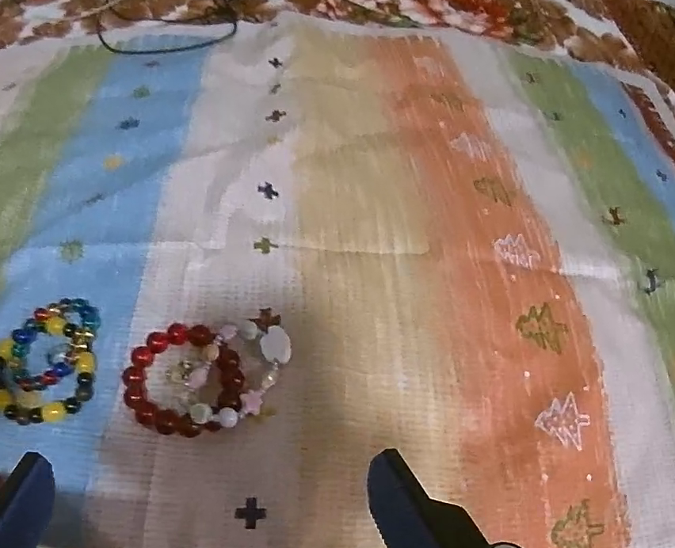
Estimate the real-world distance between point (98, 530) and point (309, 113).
Estimated: 38.5 cm.
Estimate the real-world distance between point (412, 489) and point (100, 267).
roughly 28.4 cm
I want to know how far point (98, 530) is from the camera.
It's 20.0 cm away.
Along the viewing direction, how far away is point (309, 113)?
It's about 44.4 cm away.
